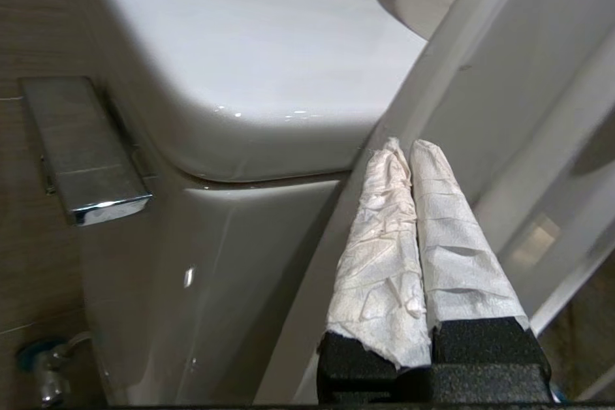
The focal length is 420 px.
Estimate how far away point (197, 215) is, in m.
0.150
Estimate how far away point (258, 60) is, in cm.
16.4
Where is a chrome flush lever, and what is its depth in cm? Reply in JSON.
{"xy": [84, 149], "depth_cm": 15.3}
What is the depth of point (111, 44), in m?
0.166
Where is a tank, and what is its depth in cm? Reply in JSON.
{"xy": [241, 70], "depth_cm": 15.3}
